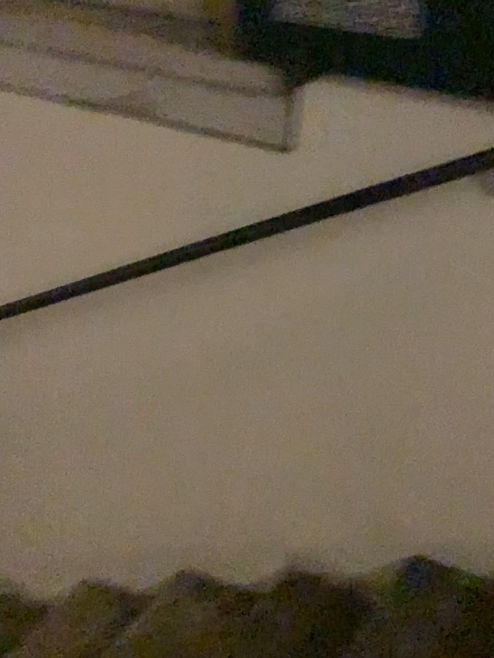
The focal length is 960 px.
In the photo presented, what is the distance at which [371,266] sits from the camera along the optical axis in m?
1.83

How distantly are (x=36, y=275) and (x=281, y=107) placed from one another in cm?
79

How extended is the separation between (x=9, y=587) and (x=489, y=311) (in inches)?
68.5

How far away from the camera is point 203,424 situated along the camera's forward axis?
2.22 metres

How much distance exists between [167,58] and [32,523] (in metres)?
1.42

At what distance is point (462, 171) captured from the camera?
166cm

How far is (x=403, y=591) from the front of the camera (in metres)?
2.03

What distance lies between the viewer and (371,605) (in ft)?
6.76

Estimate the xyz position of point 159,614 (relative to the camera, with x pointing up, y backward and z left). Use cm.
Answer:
(-70, -241, 22)

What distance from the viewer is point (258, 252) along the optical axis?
194cm

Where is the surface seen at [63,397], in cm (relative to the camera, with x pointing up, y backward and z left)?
(-17, -240, 45)

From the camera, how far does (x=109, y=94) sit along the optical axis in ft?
6.32

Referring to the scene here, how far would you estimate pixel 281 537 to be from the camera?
2.26 metres

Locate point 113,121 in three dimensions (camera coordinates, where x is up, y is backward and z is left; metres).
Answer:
(0.43, -1.98, 0.28)

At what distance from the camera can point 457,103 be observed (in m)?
1.58

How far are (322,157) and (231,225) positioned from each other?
262 mm
